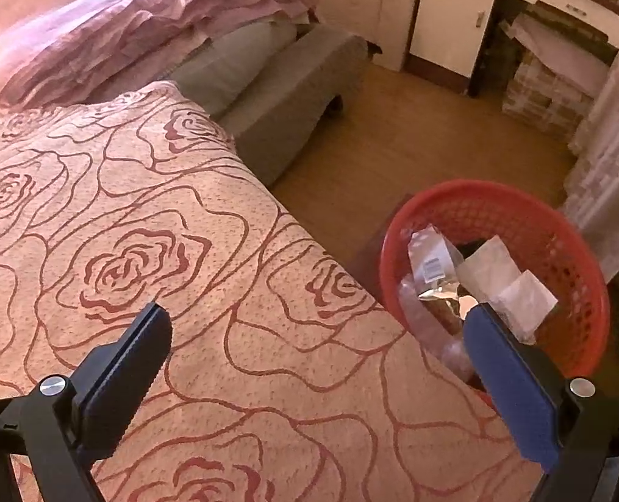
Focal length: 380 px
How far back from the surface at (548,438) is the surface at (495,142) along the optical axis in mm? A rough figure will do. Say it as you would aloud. One thousand one hundred thirty-nine millimetres.
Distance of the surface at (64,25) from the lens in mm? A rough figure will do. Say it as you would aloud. Four hundred seventy-three millimetres.
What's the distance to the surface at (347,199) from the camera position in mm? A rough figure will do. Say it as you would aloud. One thousand twenty-four millimetres.
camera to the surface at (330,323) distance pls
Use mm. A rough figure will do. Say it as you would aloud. One hundred eighty-eight millimetres.
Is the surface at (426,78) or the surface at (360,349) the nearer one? The surface at (360,349).
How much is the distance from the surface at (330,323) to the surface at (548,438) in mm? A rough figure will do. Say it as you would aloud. One hundred thirty-three millimetres.
